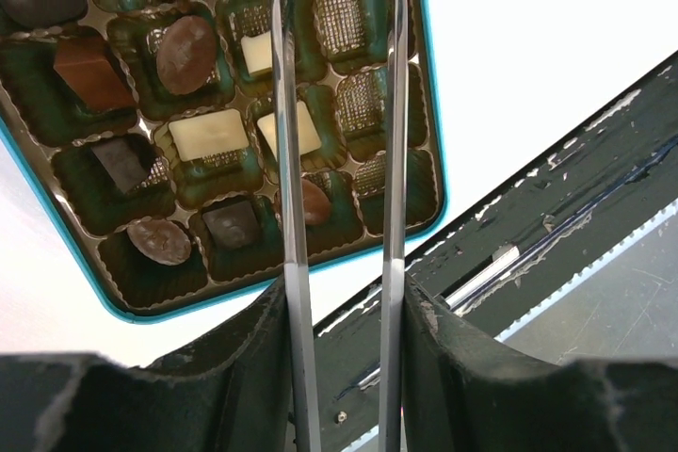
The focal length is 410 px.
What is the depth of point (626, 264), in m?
0.36
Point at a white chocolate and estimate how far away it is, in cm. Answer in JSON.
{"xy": [207, 134], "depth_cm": 20.8}
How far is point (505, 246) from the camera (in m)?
0.32
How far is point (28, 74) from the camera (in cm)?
16.6
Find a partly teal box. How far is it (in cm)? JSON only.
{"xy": [2, 52], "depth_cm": 15.5}
